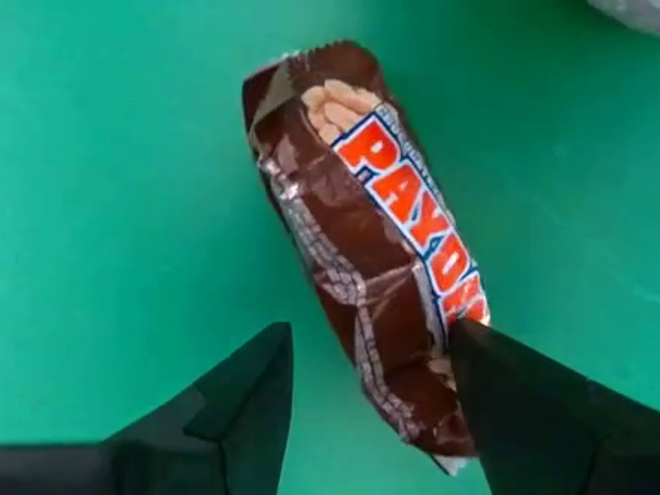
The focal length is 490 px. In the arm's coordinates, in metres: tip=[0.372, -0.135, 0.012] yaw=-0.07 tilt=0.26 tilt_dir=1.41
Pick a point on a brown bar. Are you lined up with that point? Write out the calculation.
Brown bar: pixel (368, 239)
Where the gripper would land: (370, 349)
Error right in the image ≈ -0.002 m
Error up in the image ≈ 0.026 m
Image right, in the arm's axes = (cos(yaw), sin(yaw)) = (cos(-0.07), sin(-0.07)) = (0.998, -0.070)
Image up, in the arm's axes = (-sin(yaw), cos(yaw)) = (0.070, 0.998)
Move = error right × image right + error up × image up = -0.002 × (0.998, -0.070) + 0.026 × (0.070, 0.998) = (0.000, 0.026) m
New position = tip + move = (0.372, -0.135) + (0.000, 0.026) = (0.372, -0.109) m
Length of the move = √(0.000² + 0.026²) = 0.026 m
Lined up (within 0.02 m)? 0.026 ≥ 0.02, so no
